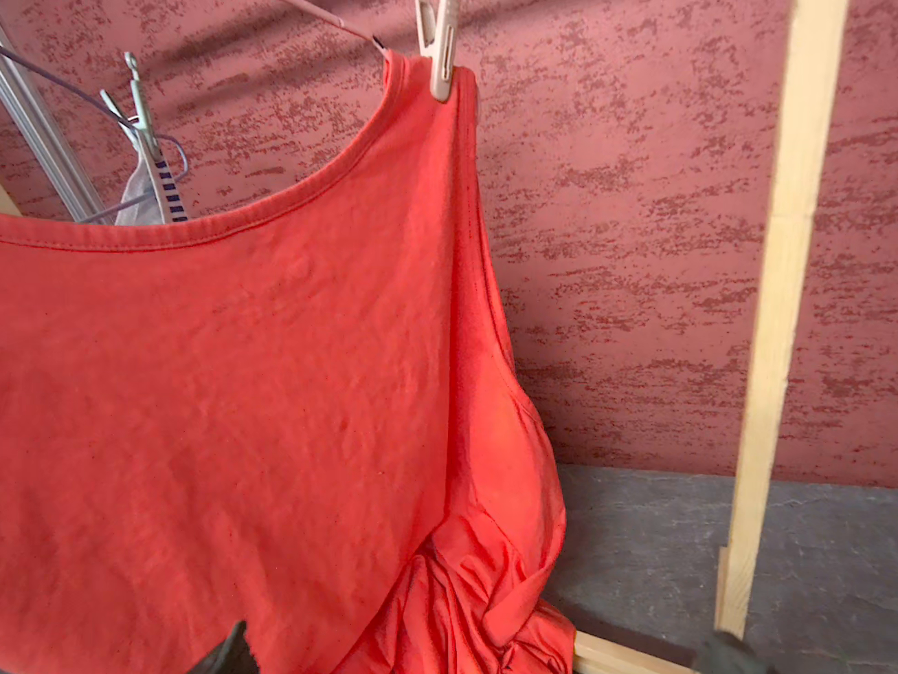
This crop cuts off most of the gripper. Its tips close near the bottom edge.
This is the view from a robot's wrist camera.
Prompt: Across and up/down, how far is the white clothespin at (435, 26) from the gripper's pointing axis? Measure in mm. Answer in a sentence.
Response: Move 25 millimetres to the left and 154 millimetres up.

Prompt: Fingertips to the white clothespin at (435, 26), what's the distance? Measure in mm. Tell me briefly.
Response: Roughly 331 millimetres.

